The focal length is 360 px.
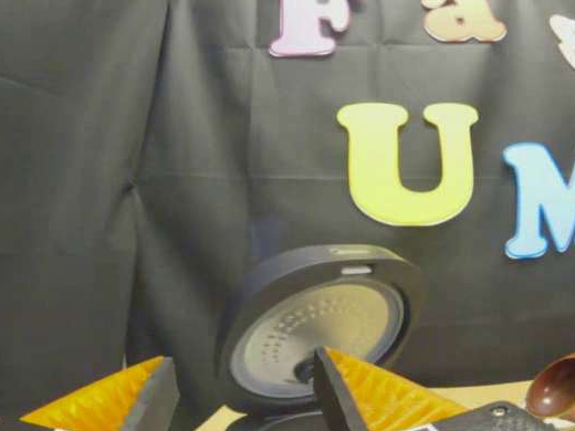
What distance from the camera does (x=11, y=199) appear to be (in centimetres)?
53.6

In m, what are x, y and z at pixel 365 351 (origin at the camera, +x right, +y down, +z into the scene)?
(0.100, 0.194, 0.404)

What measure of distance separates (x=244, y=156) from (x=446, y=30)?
2.343 ft

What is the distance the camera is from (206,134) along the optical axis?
0.869 meters

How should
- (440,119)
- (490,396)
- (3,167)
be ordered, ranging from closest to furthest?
(3,167) → (490,396) → (440,119)

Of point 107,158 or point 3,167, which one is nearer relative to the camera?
point 3,167

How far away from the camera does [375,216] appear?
0.786 meters

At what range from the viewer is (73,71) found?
66.4 cm

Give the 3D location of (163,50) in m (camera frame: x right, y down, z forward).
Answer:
(-0.370, -0.568, 0.914)

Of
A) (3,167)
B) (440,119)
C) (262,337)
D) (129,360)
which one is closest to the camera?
(262,337)

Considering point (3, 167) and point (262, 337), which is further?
point (3, 167)

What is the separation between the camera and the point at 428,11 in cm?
82.3

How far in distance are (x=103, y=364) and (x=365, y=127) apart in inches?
36.76

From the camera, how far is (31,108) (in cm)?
56.6

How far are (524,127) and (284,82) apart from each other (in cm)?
66.3

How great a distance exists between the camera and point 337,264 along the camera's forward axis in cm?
32.3

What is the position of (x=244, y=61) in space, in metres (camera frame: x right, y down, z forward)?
(-0.110, -0.485, 0.888)

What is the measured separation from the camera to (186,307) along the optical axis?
84.9 cm

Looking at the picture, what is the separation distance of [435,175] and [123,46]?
3.010 ft

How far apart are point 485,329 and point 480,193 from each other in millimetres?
378

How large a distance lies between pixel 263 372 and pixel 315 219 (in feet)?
1.607

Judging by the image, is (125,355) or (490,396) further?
(125,355)

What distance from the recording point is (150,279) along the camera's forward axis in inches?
33.84
